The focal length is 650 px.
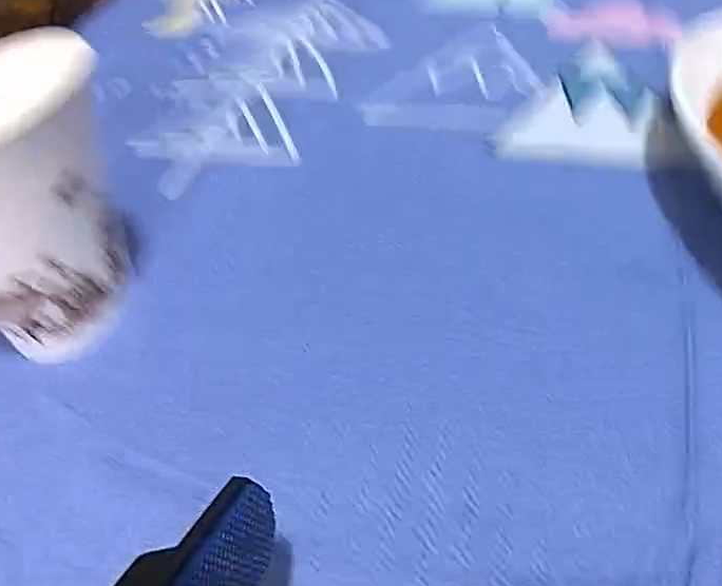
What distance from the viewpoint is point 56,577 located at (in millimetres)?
144

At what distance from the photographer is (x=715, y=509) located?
0.130m

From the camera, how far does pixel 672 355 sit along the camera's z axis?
16.3cm

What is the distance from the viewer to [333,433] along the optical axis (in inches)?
6.47

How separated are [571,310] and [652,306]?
0.025 metres

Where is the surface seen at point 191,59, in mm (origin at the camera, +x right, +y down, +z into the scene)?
(-101, -128, 341)

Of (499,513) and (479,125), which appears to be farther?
(479,125)

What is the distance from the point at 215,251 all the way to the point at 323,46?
15.6cm

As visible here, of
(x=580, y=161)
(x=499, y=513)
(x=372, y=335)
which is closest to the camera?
(x=499, y=513)

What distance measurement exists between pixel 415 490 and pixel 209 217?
0.437 ft

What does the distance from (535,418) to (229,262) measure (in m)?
0.114

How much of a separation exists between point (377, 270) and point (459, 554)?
95 millimetres

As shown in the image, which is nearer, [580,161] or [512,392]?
[512,392]

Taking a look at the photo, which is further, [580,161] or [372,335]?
[580,161]

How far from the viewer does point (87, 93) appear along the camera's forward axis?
0.175 meters

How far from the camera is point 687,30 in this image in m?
0.303

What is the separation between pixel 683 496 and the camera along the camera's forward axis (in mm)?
134

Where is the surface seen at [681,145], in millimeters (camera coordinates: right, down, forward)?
(124, -60, 230)

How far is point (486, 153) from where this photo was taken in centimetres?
24.0

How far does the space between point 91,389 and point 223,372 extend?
0.145 feet

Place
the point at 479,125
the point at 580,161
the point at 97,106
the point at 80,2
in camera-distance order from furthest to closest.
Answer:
the point at 80,2
the point at 97,106
the point at 479,125
the point at 580,161

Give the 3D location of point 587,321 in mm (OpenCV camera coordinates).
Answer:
(64, 8, 176)

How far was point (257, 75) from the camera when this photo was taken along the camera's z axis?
12.40 inches
